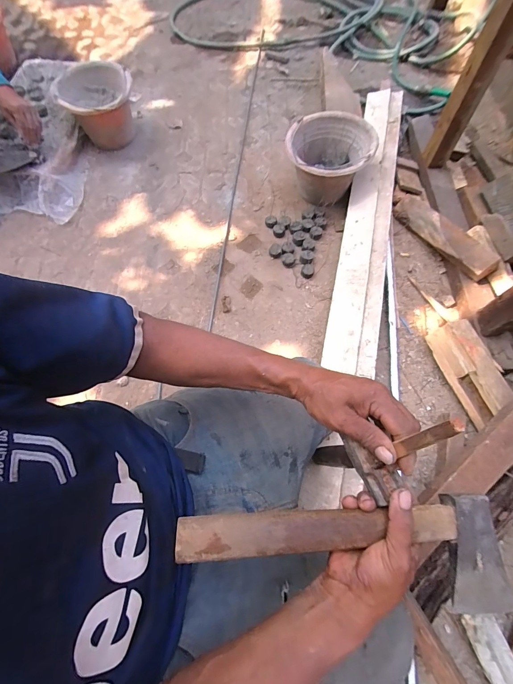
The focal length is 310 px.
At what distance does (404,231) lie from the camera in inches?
36.22

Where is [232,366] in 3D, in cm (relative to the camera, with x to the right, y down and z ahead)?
(-2.8, 2.8, 36.3)

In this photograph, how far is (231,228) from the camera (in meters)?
0.934

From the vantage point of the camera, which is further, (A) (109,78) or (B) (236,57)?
(B) (236,57)

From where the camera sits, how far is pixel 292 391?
13.84 inches

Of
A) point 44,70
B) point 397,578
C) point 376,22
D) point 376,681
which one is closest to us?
point 397,578

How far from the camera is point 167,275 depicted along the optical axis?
88.6cm

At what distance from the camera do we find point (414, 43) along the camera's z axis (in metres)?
1.292

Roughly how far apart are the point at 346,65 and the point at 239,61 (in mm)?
427

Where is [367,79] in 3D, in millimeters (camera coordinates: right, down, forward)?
(435, -1027, 1226)

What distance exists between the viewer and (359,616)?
0.949ft

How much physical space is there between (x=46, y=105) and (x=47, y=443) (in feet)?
4.456

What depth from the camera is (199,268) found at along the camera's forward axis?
0.889m

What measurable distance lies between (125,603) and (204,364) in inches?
8.82

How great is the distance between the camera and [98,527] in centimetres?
25.8

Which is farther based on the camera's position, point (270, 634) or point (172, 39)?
point (172, 39)

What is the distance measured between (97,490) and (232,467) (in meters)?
0.215

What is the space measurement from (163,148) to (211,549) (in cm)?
119.8

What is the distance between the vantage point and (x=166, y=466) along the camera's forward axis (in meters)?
0.404

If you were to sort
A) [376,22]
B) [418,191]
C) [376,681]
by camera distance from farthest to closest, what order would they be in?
1. [376,22]
2. [418,191]
3. [376,681]

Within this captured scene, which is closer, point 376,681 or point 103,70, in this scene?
point 376,681

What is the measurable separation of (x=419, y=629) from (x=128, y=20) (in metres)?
2.474

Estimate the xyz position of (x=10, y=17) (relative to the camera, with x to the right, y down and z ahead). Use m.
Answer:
(-1.124, -1.487, 1.436)
